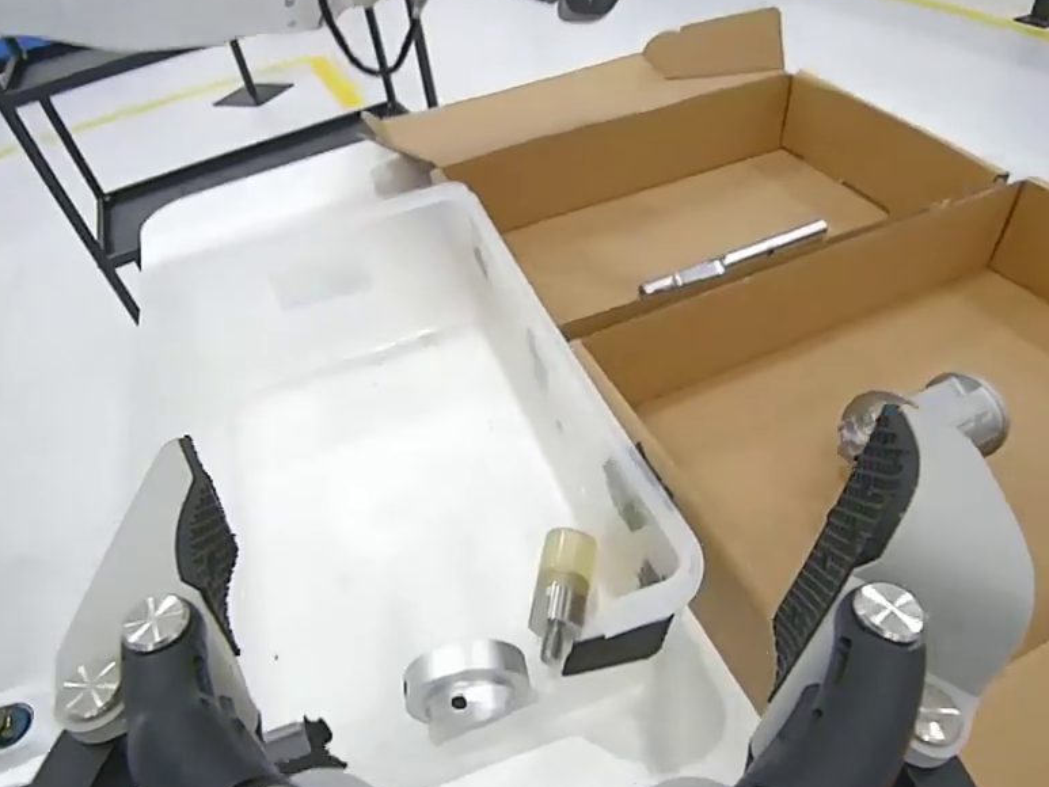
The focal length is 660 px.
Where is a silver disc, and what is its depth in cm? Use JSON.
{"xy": [467, 684], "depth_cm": 26.4}
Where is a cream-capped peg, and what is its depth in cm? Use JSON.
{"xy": [559, 586], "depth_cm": 29.0}
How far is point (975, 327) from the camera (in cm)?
39.6
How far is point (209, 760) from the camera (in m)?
0.068
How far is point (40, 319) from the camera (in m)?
1.840
